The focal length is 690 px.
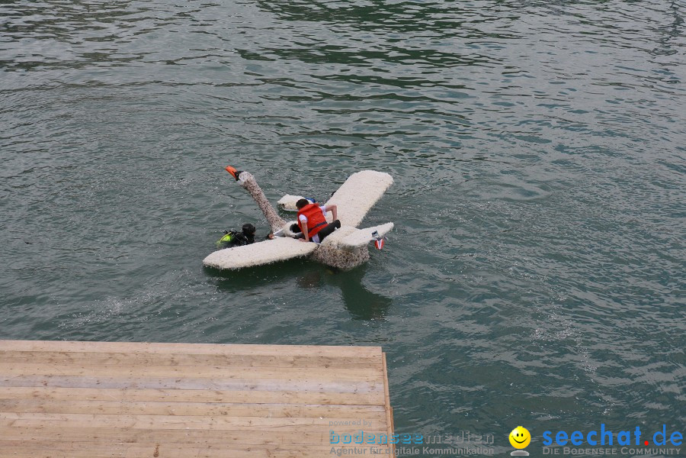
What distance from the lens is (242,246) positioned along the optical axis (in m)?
14.6

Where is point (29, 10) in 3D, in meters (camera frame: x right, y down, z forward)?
(-15.06, -10.49, 33.09)

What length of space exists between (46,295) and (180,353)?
519 centimetres

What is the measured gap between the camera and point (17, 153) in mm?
19641

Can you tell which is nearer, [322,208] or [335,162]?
[322,208]

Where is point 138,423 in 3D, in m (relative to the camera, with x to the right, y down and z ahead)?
(-2.63, 2.49, 8.85)

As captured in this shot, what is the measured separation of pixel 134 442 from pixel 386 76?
19.4m

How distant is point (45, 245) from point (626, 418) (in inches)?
484

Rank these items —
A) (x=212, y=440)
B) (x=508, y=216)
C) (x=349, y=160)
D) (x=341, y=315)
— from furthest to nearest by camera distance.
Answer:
(x=349, y=160)
(x=508, y=216)
(x=341, y=315)
(x=212, y=440)

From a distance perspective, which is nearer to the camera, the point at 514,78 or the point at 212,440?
the point at 212,440

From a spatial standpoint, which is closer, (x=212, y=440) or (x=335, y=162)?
(x=212, y=440)

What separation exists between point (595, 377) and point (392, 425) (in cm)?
456

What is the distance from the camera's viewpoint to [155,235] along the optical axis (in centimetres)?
1584

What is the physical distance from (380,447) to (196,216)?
31.5 feet

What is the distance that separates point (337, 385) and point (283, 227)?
6.82 metres

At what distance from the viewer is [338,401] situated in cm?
913

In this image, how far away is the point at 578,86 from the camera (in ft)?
80.9

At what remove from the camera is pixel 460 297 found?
1384 centimetres

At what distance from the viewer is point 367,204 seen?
16.2 m

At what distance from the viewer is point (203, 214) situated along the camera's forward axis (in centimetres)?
1675

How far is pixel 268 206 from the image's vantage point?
16.0m

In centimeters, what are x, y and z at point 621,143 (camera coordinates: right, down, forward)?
(821, -253, 2031)

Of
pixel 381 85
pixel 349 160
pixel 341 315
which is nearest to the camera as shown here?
pixel 341 315
